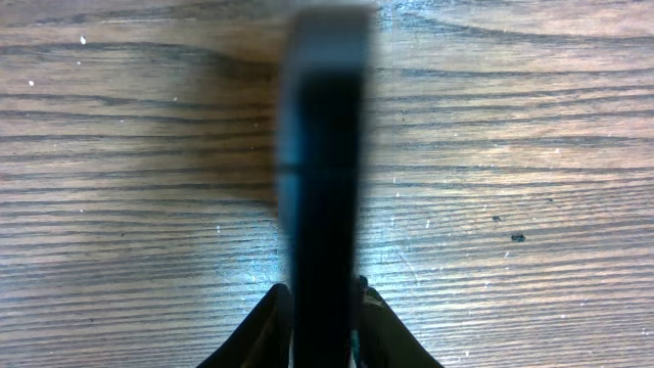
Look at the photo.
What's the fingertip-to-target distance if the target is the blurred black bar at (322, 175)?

Approximately 3.7 cm.

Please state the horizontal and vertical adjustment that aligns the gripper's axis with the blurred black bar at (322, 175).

Left by 0.1 cm / up by 3.0 cm.

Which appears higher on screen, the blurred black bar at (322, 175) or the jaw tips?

The blurred black bar at (322, 175).

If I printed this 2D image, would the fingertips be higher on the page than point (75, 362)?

Yes.

